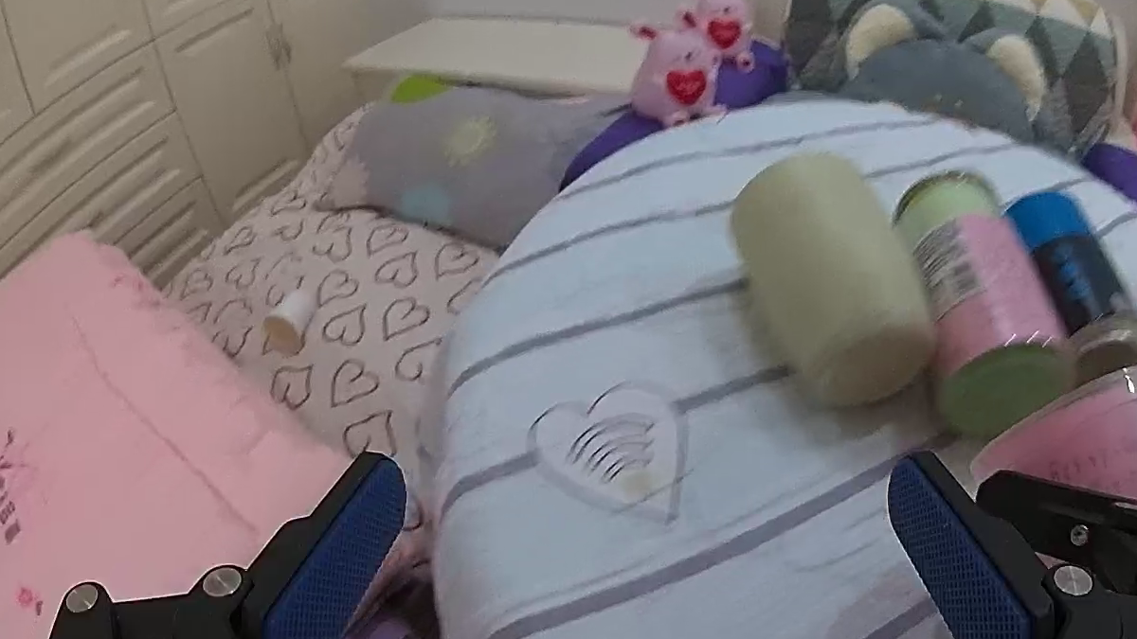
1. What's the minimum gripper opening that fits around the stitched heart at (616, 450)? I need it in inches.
Around 2.6 in
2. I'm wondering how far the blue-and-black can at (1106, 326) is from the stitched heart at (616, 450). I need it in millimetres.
Around 232 mm
